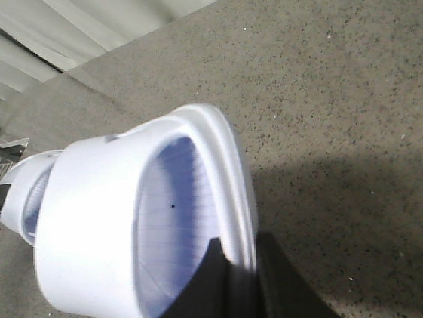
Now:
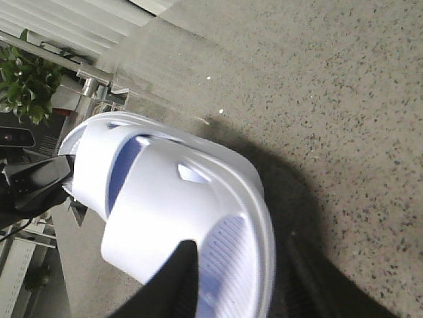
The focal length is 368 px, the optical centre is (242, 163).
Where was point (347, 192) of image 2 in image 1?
[299, 165]
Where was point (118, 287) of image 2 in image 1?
out of view
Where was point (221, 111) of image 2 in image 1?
hidden
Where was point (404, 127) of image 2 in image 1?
[333, 117]
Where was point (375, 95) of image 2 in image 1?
[309, 102]
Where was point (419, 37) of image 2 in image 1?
[334, 65]
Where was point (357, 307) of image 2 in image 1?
on the gripper
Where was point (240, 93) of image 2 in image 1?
hidden
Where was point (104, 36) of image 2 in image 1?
out of view
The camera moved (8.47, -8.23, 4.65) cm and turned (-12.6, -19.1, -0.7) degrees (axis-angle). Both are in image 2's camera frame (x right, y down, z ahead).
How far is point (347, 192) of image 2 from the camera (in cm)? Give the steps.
Match in image 1: (299, 165)
Lens distortion: small
Corrected for the turn = (299, 165) rotated by (12.6, 19.1, 0.7) degrees = (441, 79)
Disparity in y = 79 - 192 = -113 px
Pixels from centre = 79 - 163 = -84 px
Depth = (focal length · move down - pixels from centre · move ahead) / disparity = (368 · (-8.23) - (-84) · 4.65) / (-113) = (-3028.64 - (-390.6)) / (-113) = -2638.04 / (-113) = 23.3 cm
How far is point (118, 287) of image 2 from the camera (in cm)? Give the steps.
Match in image 1: out of view, so can't triangulate
Estimated depth ≈ 52.1 cm
